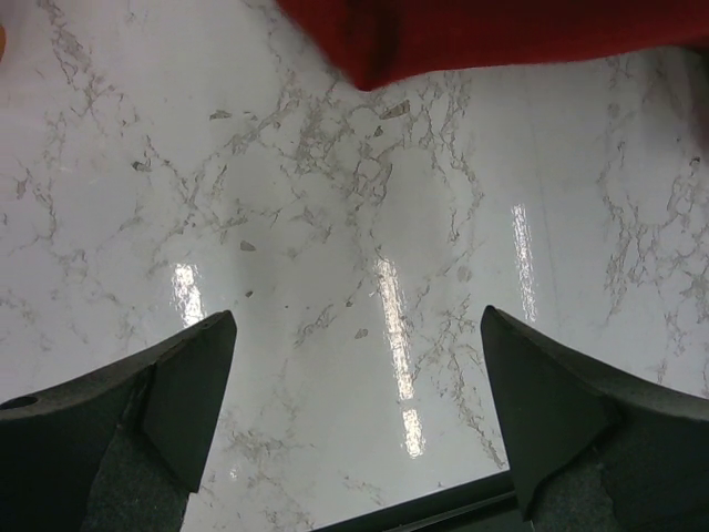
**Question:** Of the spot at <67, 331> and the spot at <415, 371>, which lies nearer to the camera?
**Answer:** spot at <67, 331>

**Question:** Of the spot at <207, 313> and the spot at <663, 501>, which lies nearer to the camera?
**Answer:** spot at <663, 501>

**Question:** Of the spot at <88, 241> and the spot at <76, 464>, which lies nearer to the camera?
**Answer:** spot at <76, 464>

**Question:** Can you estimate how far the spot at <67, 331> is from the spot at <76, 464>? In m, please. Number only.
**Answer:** 0.258

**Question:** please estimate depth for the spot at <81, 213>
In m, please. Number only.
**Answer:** 0.279

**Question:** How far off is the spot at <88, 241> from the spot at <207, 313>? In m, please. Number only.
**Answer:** 0.089

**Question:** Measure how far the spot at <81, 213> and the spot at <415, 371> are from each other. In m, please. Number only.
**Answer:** 0.258

